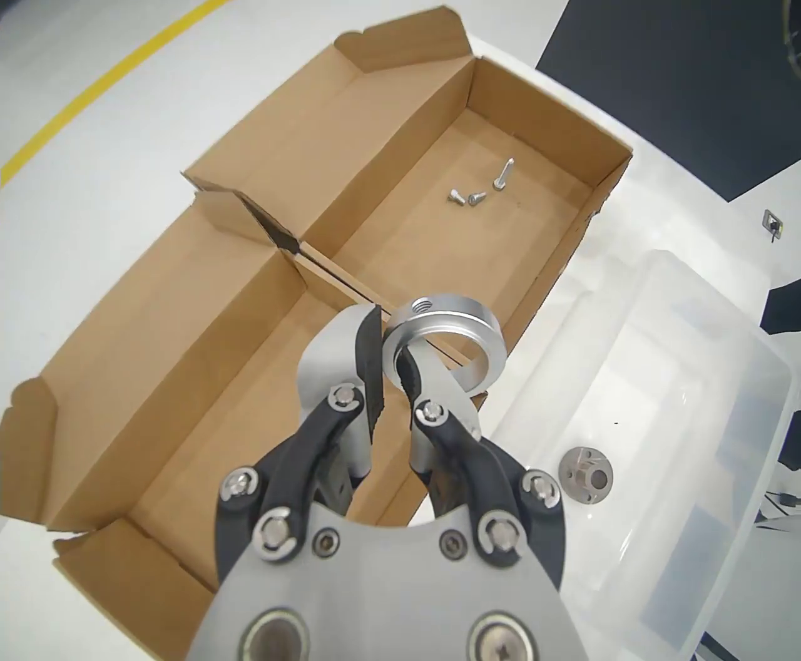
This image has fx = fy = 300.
Operator: How much distance separates the camera from the silver shaft collar @ (445, 326)? Tell me briefly.
Robot: In camera coordinates, the silver shaft collar @ (445, 326) has a depth of 12.2 cm.
Operator: Looking at the flange @ (587, 474), how wide is it? Tell me briefly.
Robot: Measured across, the flange @ (587, 474) comes to 4.9 cm.
